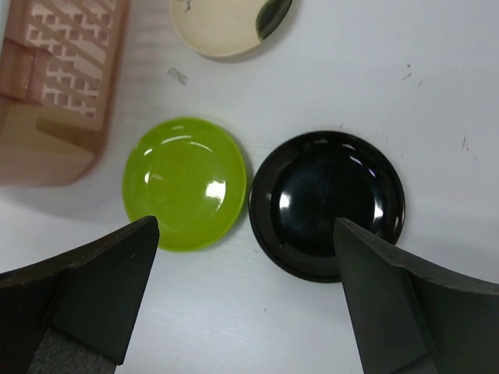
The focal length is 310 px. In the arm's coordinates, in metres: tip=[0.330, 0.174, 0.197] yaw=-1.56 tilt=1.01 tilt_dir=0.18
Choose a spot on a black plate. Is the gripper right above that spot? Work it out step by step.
Black plate: at (324, 175)
Going straight down, the gripper lands at: (295, 223)
Error right in the image ≈ 0.031 m
Error up in the image ≈ 0.049 m
Image right, in the arm's axes = (cos(yaw), sin(yaw)) = (cos(-1.56), sin(-1.56)) = (0.011, -1.000)
Image up, in the arm's axes = (-sin(yaw), cos(yaw)) = (1.000, 0.011)
Move = error right · image right + error up · image up = 0.031 · (0.011, -1.000) + 0.049 · (1.000, 0.011) = (0.049, -0.030) m
Target = tip + move = (0.330, 0.174) + (0.049, -0.030) = (0.379, 0.144) m
Distance to move = √(0.049² + (-0.030)²) = 0.057 m
Lined up (within 0.02 m)? 0.057 ≥ 0.02, so no
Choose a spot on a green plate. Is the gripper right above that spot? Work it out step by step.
Green plate: at (184, 178)
Going straight down, the gripper lands at: (295, 223)
Error right in the image ≈ -0.125 m
Error up in the image ≈ 0.049 m
Image right, in the arm's axes = (cos(yaw), sin(yaw)) = (cos(-1.56), sin(-1.56)) = (0.011, -1.000)
Image up, in the arm's axes = (-sin(yaw), cos(yaw)) = (1.000, 0.011)
Move = error right · image right + error up · image up = -0.125 · (0.011, -1.000) + 0.049 · (1.000, 0.011) = (0.048, 0.126) m
Target = tip + move = (0.330, 0.174) + (0.048, 0.126) = (0.378, 0.300) m
Distance to move = √(0.048² + 0.126²) = 0.135 m
Lined up (within 0.02 m)? 0.135 ≥ 0.02, so no
